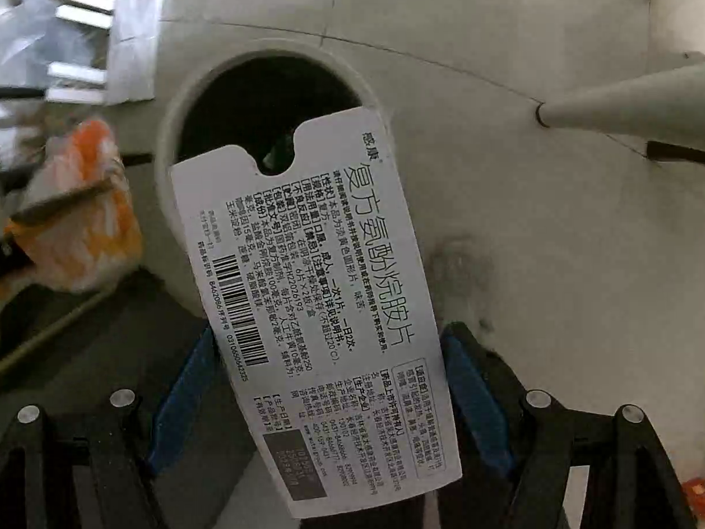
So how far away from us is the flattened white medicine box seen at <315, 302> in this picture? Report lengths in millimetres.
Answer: about 114 mm
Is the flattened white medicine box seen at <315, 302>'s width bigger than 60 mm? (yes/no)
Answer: yes
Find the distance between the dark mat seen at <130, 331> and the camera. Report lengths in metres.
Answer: about 0.545 m
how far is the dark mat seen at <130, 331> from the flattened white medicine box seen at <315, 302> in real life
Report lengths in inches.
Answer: about 22.5 in
